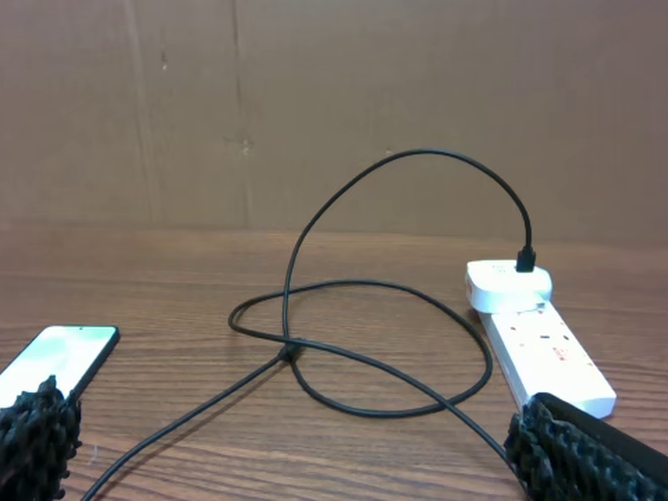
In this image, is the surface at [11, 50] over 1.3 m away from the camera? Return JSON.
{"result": false}
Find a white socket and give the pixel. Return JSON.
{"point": [546, 347]}
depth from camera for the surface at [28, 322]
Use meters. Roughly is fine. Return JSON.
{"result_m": 0.43}
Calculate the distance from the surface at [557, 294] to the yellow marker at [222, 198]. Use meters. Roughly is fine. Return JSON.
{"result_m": null}
